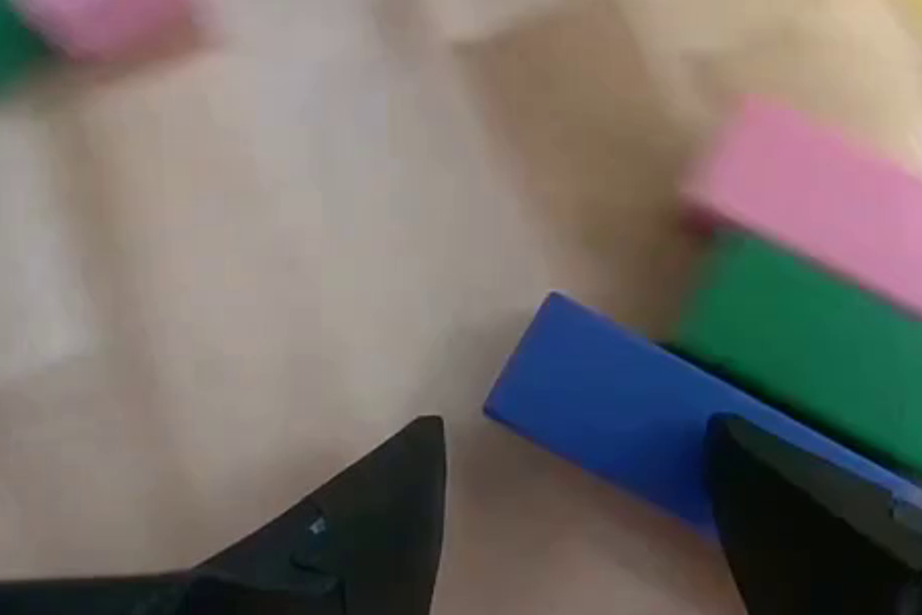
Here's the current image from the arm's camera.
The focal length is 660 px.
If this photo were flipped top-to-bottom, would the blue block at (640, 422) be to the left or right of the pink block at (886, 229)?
Left
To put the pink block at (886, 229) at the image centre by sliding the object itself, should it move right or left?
Left
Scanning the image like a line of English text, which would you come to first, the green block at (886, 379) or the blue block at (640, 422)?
The blue block
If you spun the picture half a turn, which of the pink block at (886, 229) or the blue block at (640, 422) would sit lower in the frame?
The pink block
